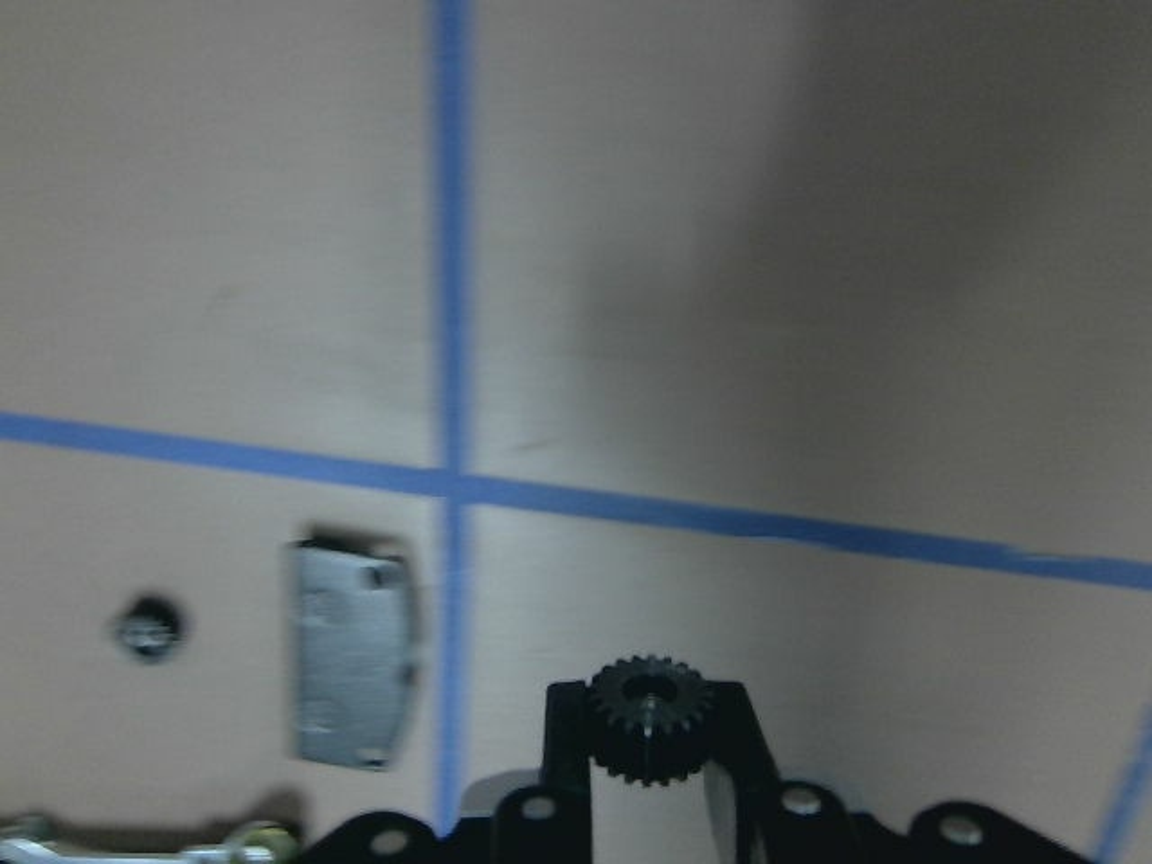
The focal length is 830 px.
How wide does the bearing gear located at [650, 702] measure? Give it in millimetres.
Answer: 19 mm
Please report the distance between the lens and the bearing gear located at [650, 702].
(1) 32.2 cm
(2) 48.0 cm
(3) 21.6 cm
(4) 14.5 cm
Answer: (4)
